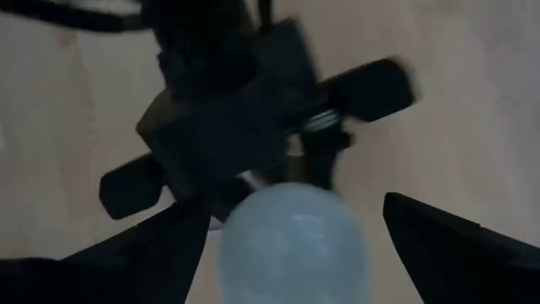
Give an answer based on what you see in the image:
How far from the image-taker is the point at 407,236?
0.299ft

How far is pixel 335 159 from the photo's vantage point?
0.513 ft

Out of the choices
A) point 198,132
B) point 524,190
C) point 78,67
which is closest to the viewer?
point 198,132

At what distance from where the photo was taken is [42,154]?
24.9cm

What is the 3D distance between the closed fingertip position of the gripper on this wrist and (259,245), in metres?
0.025

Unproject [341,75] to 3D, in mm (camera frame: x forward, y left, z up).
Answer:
(146, -36, 41)

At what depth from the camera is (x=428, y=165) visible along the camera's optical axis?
231 mm

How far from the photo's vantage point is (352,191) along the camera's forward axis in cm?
23.3

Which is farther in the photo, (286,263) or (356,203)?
(356,203)

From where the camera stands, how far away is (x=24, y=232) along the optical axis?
245 millimetres

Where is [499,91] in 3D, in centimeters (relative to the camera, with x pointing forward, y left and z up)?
(23.2, -19.3, 5.3)

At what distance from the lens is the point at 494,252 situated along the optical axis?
61 millimetres

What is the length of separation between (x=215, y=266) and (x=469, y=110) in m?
0.255

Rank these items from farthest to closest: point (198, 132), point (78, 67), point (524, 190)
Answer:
point (78, 67) > point (524, 190) > point (198, 132)

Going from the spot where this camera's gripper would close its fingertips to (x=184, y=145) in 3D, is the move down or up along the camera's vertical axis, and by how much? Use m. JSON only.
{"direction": "up", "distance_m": 0.021}

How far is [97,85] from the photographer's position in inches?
9.86

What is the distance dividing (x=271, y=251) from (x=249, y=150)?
4.3cm

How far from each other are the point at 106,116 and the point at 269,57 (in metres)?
0.221

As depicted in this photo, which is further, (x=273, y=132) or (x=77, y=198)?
(x=77, y=198)

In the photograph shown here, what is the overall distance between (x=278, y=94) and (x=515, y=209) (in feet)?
0.822

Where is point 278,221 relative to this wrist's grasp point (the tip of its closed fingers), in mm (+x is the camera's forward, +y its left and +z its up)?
(2, 8, -9)

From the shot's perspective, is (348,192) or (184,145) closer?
(184,145)

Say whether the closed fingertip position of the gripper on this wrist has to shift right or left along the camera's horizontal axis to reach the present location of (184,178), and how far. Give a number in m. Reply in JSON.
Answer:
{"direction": "left", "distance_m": 0.044}

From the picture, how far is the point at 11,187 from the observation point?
0.248m

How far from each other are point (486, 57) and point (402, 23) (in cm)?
7.7

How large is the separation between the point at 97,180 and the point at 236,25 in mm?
198

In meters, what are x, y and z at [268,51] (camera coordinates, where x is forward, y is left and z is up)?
(0.085, 0.001, 0.032)
